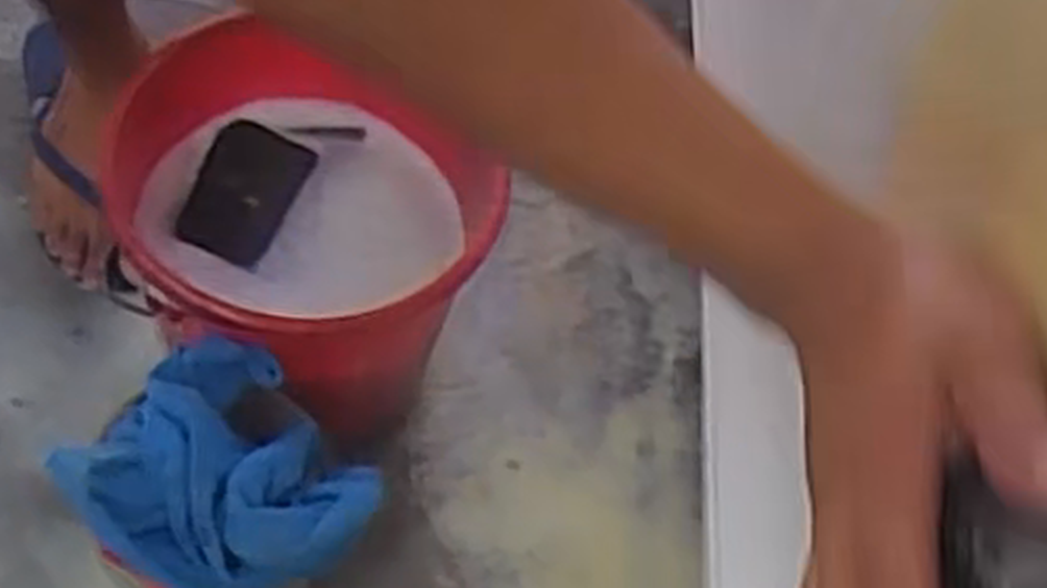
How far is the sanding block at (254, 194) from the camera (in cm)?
107.5
